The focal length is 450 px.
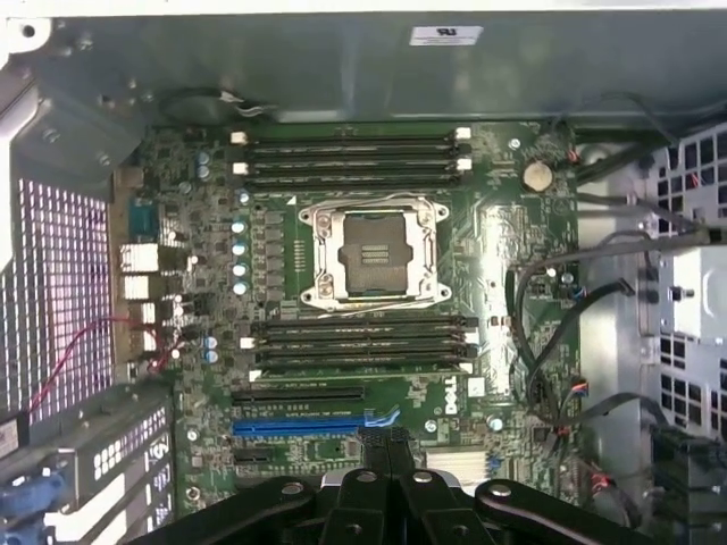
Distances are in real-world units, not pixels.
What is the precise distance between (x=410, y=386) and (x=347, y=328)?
0.199 feet

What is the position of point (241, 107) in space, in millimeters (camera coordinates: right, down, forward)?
(-77, -108, 283)

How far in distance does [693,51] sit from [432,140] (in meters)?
0.148

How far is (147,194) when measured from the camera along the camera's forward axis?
0.306 meters

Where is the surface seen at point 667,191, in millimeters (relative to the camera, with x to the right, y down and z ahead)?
(217, -62, 315)

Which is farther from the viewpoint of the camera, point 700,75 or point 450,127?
point 450,127

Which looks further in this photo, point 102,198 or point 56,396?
point 102,198

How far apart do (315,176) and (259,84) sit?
0.075 metres

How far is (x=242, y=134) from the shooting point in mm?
291

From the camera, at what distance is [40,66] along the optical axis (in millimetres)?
174

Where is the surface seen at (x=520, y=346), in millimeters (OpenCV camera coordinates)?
(111, 49, 314)

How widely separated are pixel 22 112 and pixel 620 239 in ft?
1.185

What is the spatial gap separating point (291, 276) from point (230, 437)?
0.398ft

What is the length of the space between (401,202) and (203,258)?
14.3cm

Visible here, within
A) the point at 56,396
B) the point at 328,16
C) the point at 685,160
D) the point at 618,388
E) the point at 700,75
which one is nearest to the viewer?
the point at 328,16

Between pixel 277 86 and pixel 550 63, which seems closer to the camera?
pixel 550 63

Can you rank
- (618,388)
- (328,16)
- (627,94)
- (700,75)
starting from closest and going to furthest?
(328,16) → (700,75) → (627,94) → (618,388)

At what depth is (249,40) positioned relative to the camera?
0.199 meters

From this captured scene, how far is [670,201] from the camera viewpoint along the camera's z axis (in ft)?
1.025

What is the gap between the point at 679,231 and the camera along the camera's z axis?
0.302 metres

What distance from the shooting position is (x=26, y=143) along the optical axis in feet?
0.601

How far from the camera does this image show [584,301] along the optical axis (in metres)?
0.310

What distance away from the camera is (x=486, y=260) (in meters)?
0.315
